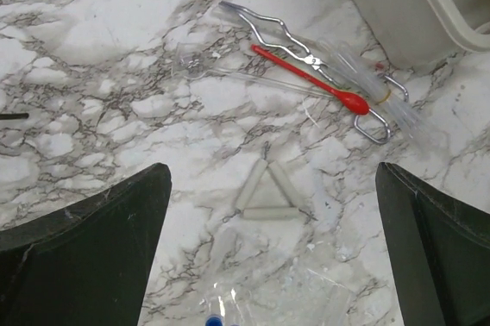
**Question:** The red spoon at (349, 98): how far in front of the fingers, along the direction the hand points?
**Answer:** approximately 19.9 cm

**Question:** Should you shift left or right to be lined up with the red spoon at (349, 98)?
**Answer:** right

